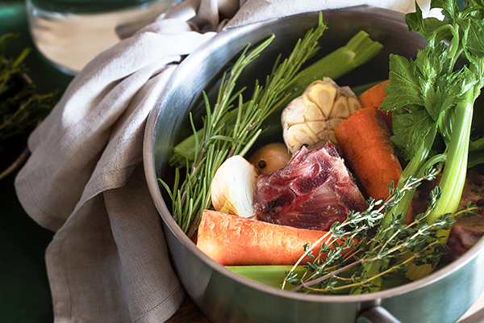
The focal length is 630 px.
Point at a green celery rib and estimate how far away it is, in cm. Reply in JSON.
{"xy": [304, 79], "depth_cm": 44.2}
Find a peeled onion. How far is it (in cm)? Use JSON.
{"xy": [235, 187], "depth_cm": 38.0}
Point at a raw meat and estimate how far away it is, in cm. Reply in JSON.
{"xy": [309, 190], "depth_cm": 36.9}
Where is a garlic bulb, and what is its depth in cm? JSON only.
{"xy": [317, 114], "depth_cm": 41.4}
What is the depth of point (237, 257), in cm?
35.9
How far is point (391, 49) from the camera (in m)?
0.440
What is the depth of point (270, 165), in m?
0.410
